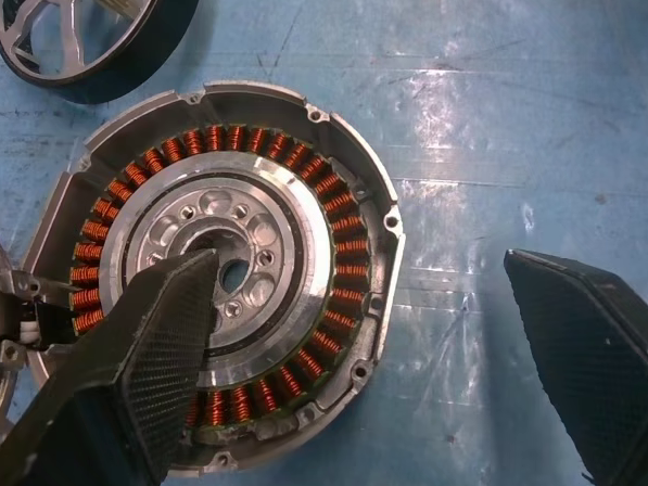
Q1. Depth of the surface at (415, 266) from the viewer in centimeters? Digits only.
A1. 12.6

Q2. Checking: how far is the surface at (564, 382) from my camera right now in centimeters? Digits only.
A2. 8.0

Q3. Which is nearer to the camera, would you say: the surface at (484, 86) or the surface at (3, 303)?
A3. surface at (3, 303)

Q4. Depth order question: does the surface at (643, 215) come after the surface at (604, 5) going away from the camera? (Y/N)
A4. N

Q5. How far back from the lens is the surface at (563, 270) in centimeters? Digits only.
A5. 8.1

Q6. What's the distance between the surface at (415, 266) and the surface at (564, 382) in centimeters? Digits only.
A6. 5.3

